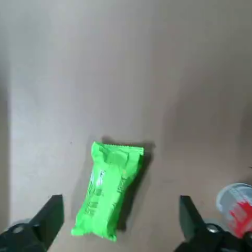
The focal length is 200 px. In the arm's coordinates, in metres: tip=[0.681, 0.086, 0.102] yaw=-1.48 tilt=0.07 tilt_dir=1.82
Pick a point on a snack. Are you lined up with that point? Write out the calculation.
Snack: at (107, 188)
Spot straight below the gripper: (130, 169)
Gap right in the image ≈ -0.025 m
Gap up in the image ≈ -0.020 m
Image right, in the arm's axes = (cos(yaw), sin(yaw)) = (cos(-1.48), sin(-1.48)) = (0.091, -0.996)
Image up, in the arm's axes = (-sin(yaw), cos(yaw)) = (0.996, 0.091)
Move = gap right × image right + gap up × image up = -0.025 × (0.091, -0.996) + (-0.020) × (0.996, 0.091) = (-0.022, 0.023) m
Target = tip + move = (0.681, 0.086) + (-0.022, 0.023) = (0.659, 0.109) m
Length of the move = √((-0.022)² + 0.023²) = 0.032 m
Lined up (within 0.02 m)? 0.032 ≥ 0.02, so no
